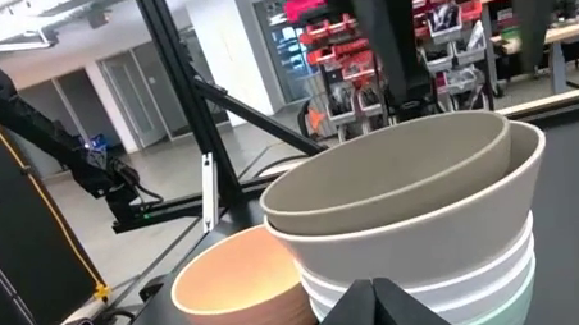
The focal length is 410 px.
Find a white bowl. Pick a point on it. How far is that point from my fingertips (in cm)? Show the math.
Where the fingertips would meet: pixel (369, 292), depth ≈ 10.9 cm
White bowl: pixel (418, 252), depth ≈ 18.8 cm
Ahead = object depth - fingertip depth = 18.8 - 10.9 = 7.9 cm
Right of the fingertips ≈ 3.0 cm
Down from the fingertips ≈ -0.5 cm
Straight-line distance = sqrt(ahead^2 + right^2 + down^2) = sqrt(7.9^2 + 3.0^2 + (-0.5)^2) = 8.5 cm
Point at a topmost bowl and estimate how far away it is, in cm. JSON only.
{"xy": [409, 169], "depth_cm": 30.5}
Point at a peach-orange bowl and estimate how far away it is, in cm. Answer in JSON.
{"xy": [238, 293], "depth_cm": 41.0}
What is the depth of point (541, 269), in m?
0.355
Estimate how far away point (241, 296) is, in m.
0.409
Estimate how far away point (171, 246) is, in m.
2.506
